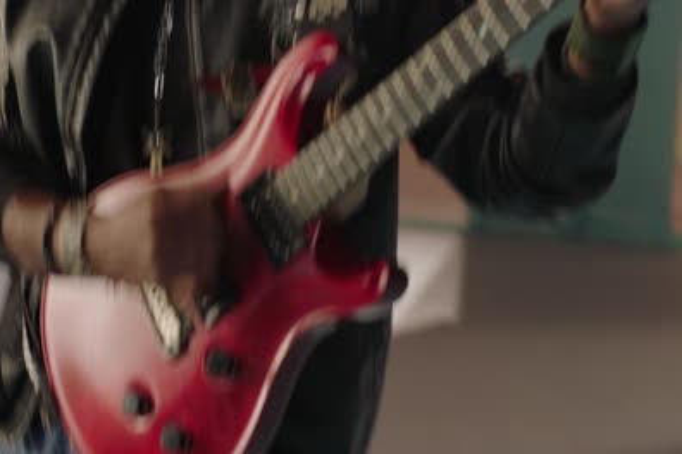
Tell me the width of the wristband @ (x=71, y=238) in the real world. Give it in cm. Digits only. 2.8
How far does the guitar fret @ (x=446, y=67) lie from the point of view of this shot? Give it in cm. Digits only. 153.1
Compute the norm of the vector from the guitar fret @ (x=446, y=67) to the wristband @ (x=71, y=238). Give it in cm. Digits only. 40.7
